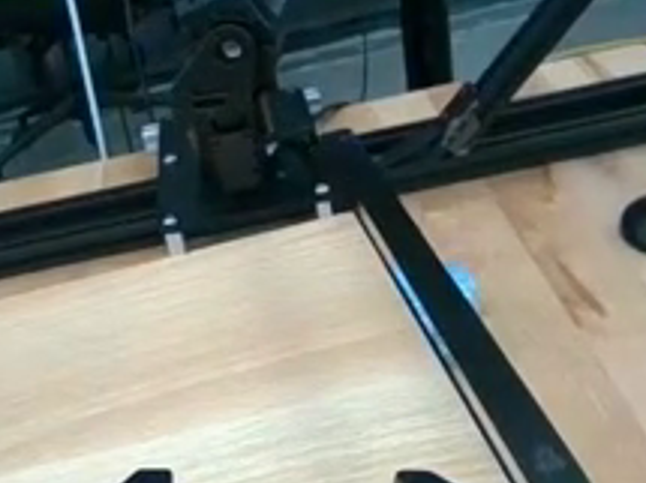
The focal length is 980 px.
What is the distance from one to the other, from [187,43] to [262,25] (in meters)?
0.050

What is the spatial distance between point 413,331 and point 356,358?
2.1 centimetres

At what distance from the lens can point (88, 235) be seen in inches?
27.70

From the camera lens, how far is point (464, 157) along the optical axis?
0.721m

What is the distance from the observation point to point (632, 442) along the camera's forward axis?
1.553ft

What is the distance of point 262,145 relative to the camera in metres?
0.685

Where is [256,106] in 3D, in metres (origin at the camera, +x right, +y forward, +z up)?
(-0.047, 0.666, 0.090)

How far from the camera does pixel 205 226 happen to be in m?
0.678

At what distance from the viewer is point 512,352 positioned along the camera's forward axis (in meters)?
0.548

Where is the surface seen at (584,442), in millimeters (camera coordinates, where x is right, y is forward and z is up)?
(123, 478, -97)

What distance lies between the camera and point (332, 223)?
1.258 feet

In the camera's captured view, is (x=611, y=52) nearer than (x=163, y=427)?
No

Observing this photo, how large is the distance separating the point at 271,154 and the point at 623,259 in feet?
0.800

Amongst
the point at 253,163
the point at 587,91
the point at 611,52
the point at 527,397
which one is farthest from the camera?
the point at 611,52

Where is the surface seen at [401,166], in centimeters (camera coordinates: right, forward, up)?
(5.2, 71.2, 5.2)

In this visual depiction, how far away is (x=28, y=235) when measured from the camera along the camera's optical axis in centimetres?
72.1

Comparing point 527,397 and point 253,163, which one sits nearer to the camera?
point 527,397

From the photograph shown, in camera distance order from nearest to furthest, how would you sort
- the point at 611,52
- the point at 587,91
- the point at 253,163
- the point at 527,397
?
the point at 527,397
the point at 253,163
the point at 587,91
the point at 611,52

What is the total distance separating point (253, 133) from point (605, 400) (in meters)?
0.297

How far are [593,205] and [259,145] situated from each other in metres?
0.225

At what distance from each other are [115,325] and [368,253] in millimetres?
96

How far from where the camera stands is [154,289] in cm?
35.9
